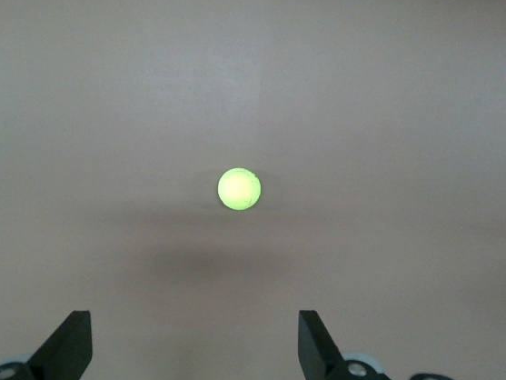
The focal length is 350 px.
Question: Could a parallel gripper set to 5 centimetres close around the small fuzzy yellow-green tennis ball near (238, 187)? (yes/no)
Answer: No

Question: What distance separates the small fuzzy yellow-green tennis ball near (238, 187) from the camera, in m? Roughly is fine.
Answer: The depth is 0.53 metres.

